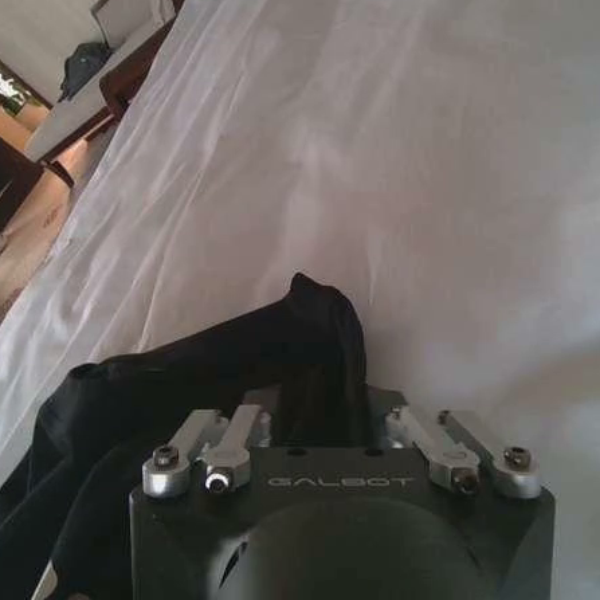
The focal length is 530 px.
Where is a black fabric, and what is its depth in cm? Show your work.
Location: (83, 63)
Edge pixels: (61, 86), (103, 43)
Size in the image = sqrt((103 - 61)^2 + (86 - 43)^2) = 60 px
Physical size: about 40.4 cm
Depth = focal length * physical size / size in the image = 530 * 40.4 / 60 = 356.9 cm
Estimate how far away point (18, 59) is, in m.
3.704
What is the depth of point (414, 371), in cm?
21.8
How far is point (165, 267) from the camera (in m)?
0.387
